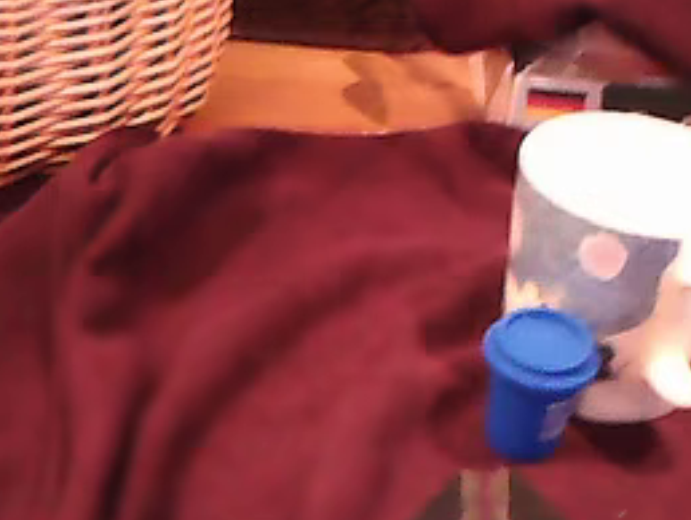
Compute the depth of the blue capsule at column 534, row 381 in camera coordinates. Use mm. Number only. 363
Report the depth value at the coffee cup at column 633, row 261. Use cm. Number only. 36.9
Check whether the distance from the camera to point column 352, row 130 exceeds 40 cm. yep
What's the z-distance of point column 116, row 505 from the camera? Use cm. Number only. 34.9
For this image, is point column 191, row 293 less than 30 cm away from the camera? nope
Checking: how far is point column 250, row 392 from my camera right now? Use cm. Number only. 40.0
